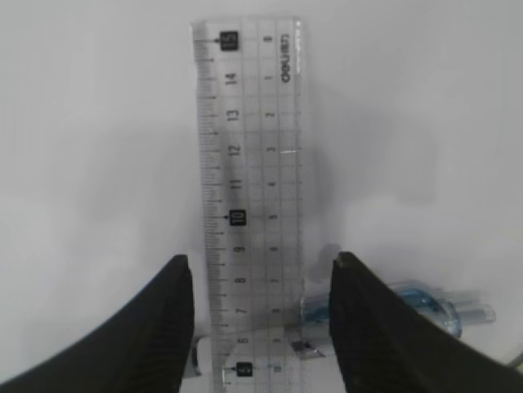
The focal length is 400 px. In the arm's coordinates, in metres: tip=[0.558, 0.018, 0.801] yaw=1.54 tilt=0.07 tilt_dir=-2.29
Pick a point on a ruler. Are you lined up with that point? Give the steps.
Ruler: pixel (246, 57)
Spot straight below the gripper: (259, 253)
Gap right in the picture ~ -0.005 m
Gap up in the picture ~ 0.059 m
Picture right, in the arm's axes = (cos(yaw), sin(yaw)) = (cos(1.54), sin(1.54)) = (0.031, 1.000)
Picture up, in the arm's axes = (-sin(yaw), cos(yaw)) = (-1.000, 0.031)
Move = gap right * picture right + gap up * picture up = -0.005 * (0.031, 1.000) + 0.059 * (-1.000, 0.031) = (-0.059, -0.003) m
Goal = tip + move = (0.558, 0.018) + (-0.059, -0.003) = (0.499, 0.015) m
Distance to move = sqrt((-0.059)**2 + (-0.003)**2) = 0.059 m
Lined up (within 0.02 m)? 0.059 >= 0.02, so no
